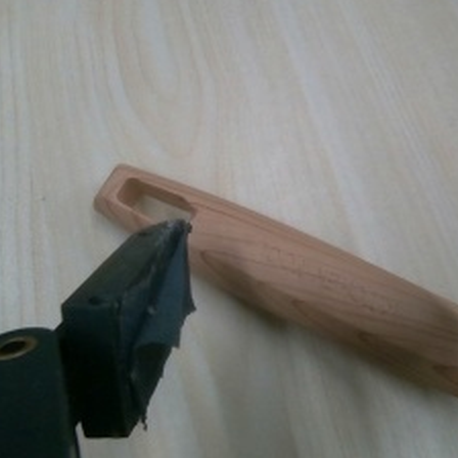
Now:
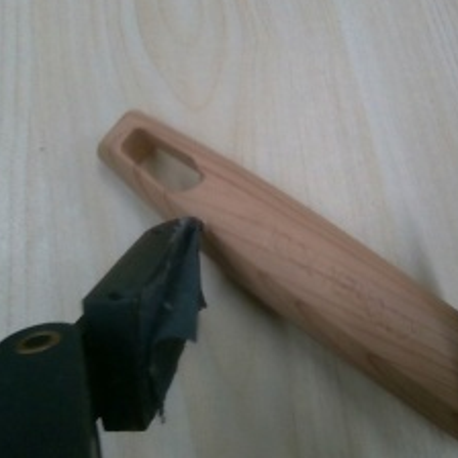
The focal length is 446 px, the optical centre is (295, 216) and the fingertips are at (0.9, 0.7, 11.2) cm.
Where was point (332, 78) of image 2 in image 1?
[295, 126]
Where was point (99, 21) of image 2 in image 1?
[88, 84]
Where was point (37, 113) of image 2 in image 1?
[37, 167]
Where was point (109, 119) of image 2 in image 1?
[103, 170]
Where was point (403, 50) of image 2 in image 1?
[353, 99]
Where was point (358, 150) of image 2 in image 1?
[323, 185]
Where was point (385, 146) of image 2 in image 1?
[345, 180]
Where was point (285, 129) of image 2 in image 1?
[259, 170]
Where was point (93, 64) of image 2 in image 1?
[85, 122]
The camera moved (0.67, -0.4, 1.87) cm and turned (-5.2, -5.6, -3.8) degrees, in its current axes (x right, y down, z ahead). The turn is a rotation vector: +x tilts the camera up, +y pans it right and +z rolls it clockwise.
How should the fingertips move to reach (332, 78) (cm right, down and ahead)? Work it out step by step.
Same point in image 1: (295, 126)
Lens distortion: small
With the camera's turn undone = (295, 126) rotated by (5.2, 5.6, 3.8) degrees = (347, 84)
Shift in x = 347 − 332 = 15 px
Pixels from centre = 347 − 295 = 52 px
Depth = (focal length × move right − pixels from centre × move ahead) / shift = (446 × 0.67 − 52 × 1.87) / 15 = (298.82 − 97.24) / 15 = 201.58 / 15 = 13.4 cm
Right of the camera = (x − centre x) × depth / focal length = (332 − 295) × 13.4 / 446 = 1.1 cm
Down from the camera = (y − centre y) × depth / focal length = (78 − 216) × 13.4 / 446 = -4.1 cm
Offset = (right, down, depth) − fingertips = (1.1, -4.1, 13.4) − (0.9, 0.7, 11.2) = (0.2, -4.8, 2.2) cm
Is that point where the fingertips would close? no
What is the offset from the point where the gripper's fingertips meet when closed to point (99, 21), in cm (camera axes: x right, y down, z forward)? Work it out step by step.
Same point in image 1: (88, 84)
Lens distortion: small
With the camera's turn undone = (88, 84) rotated by (5.2, 5.6, 3.8) degrees = (143, 33)
Shift in x = 143 − 99 = 44 px
Pixels from centre = 143 − 295 = -152 px
Depth = (focal length × move right − pixels from centre × move ahead) / shift = (446 × 0.67 − (-152) × 1.87) / 44 = (298.82 − (-284.24)) / 44 = 583.06 / 44 = 13.3 cm
Right of the camera = (x − centre x) × depth / focal length = (99 − 295) × 13.3 / 446 = -5.8 cm
Down from the camera = (y − centre y) × depth / focal length = (21 − 216) × 13.3 / 446 = -5.8 cm
Offset = (right, down, depth) − fingertips = (-5.8, -5.8, 13.3) − (0.9, 0.7, 11.2) = (-6.7, -6.5, 2.1) cm
Is that point where the fingertips would close? no
